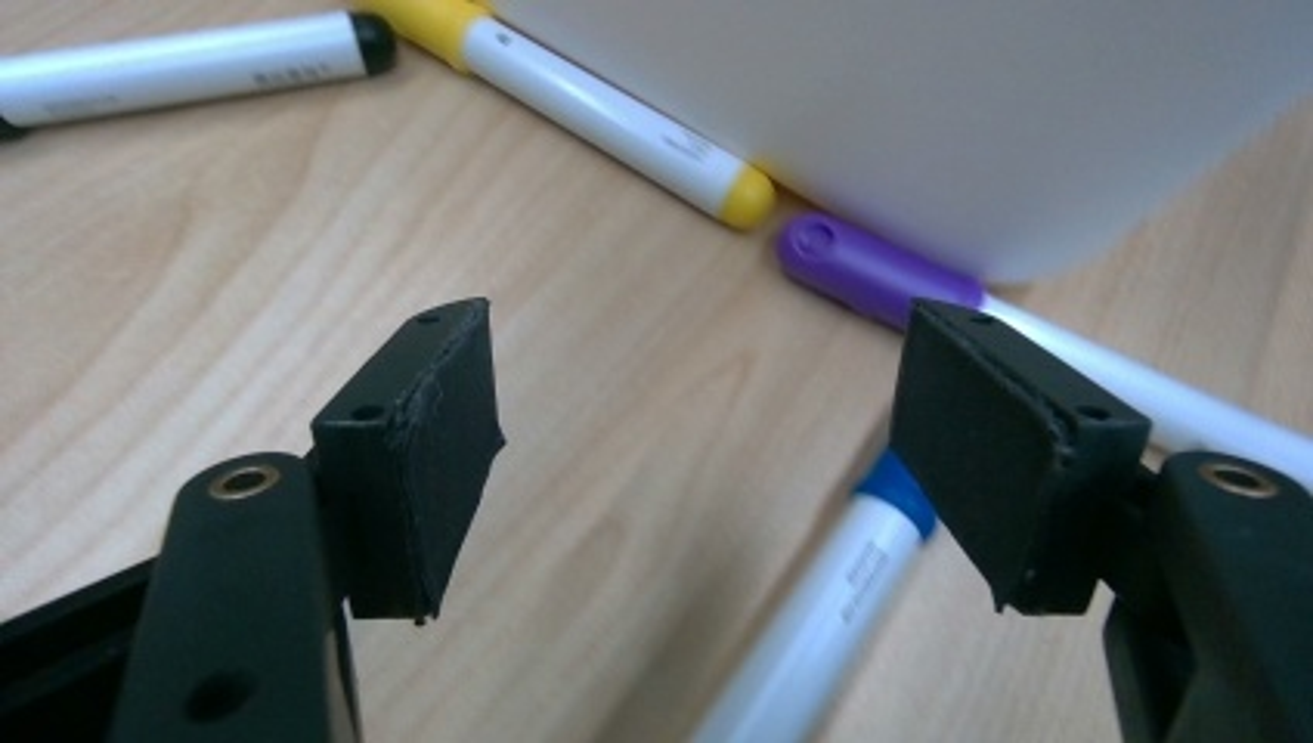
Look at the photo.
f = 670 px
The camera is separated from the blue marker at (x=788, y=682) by 4.8 inches.
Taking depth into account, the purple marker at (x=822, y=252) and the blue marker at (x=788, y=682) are 3.6 inches apart.
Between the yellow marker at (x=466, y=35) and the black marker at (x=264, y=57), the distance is 2.0 inches.
